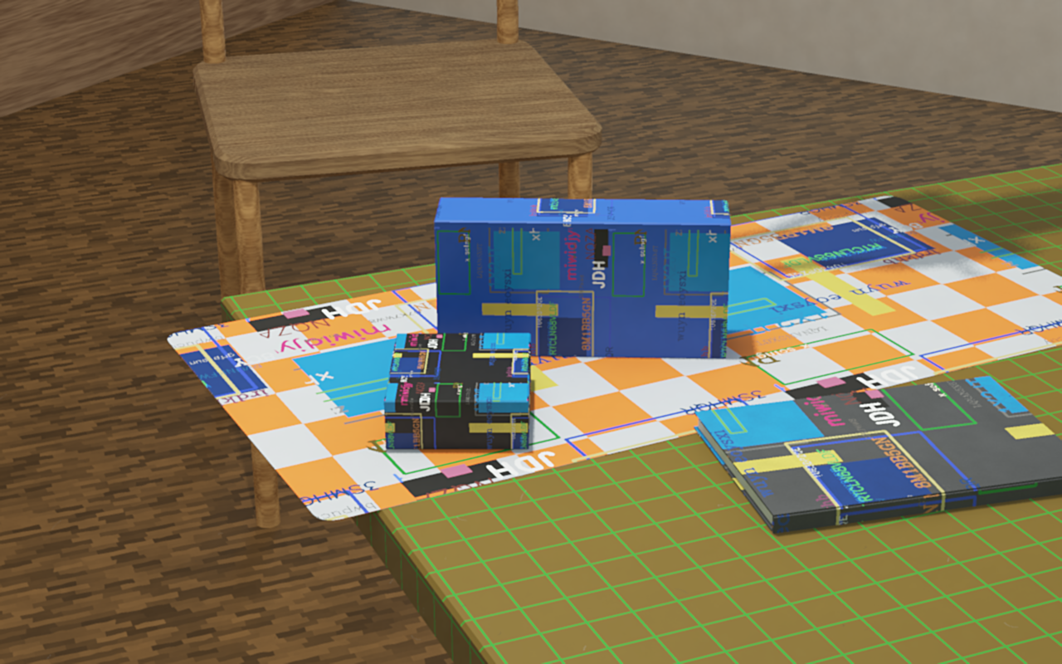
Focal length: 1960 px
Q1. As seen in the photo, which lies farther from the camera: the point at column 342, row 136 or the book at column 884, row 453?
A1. point at column 342, row 136

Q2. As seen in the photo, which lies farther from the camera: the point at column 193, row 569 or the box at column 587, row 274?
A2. point at column 193, row 569

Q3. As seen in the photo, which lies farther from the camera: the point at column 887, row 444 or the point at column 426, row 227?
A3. point at column 426, row 227

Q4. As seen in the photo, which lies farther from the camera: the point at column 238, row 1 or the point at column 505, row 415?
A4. point at column 238, row 1

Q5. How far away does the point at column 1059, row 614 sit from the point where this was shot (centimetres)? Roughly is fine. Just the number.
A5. 89

